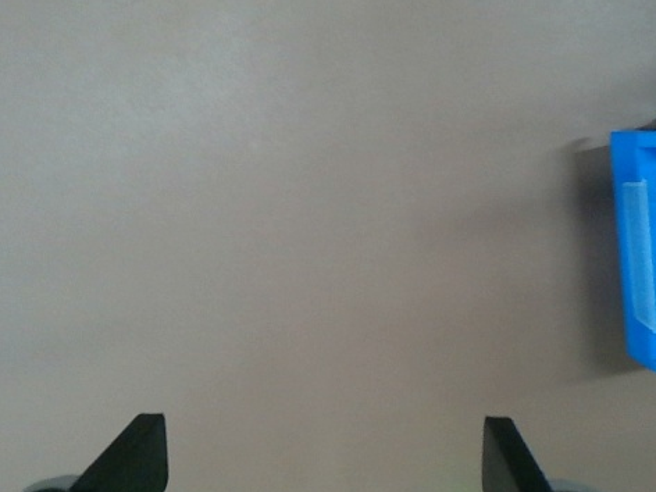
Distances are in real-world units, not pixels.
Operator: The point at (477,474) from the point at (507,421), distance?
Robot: 582 millimetres
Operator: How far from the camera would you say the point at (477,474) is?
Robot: 652 millimetres
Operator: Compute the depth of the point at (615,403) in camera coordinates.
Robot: 611 millimetres
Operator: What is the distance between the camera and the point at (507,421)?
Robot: 138 millimetres
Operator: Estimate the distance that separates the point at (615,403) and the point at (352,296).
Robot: 336 millimetres
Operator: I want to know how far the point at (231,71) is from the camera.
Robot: 558 millimetres
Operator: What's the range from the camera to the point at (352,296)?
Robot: 608 millimetres
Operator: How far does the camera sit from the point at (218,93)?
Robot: 565 millimetres
